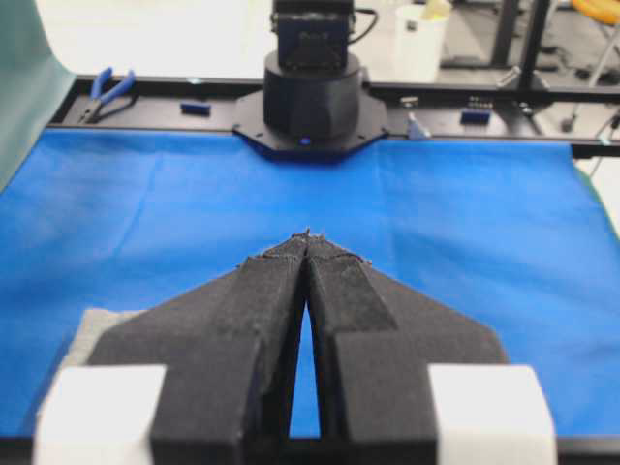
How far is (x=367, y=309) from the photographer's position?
0.104 m

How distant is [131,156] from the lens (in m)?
0.739

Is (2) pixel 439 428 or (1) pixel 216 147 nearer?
(2) pixel 439 428

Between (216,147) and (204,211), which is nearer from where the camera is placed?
(204,211)

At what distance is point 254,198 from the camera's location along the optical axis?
683mm

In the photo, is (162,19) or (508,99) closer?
(508,99)

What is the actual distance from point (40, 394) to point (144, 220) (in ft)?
0.758

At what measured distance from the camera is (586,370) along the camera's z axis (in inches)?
19.21

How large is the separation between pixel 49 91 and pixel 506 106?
0.601 m

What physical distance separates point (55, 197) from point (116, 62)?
5.832 ft

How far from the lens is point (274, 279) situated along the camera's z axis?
0.403 ft

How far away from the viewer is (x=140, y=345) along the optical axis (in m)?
0.090

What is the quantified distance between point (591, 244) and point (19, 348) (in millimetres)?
549

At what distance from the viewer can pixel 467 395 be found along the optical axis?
7.6cm

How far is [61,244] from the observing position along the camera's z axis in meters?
0.615

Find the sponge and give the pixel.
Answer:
[96, 325]

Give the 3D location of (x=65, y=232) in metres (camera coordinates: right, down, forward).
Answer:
(-0.239, 0.005, 0.629)

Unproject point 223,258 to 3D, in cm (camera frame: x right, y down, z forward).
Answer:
(-7.4, 2.9, 60.5)
